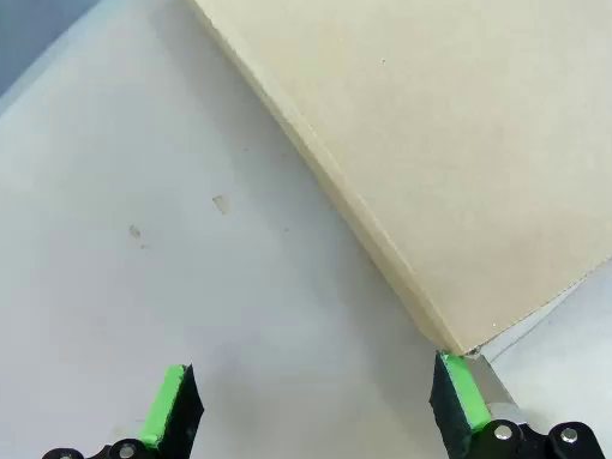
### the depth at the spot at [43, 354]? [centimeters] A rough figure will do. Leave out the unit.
26

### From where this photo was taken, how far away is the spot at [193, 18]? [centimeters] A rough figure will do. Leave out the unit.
28

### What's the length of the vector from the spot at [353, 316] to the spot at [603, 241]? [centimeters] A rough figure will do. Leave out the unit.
15

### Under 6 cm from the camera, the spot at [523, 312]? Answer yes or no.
No

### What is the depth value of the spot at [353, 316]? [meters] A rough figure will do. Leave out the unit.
0.24

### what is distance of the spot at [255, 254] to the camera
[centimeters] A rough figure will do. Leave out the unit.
25

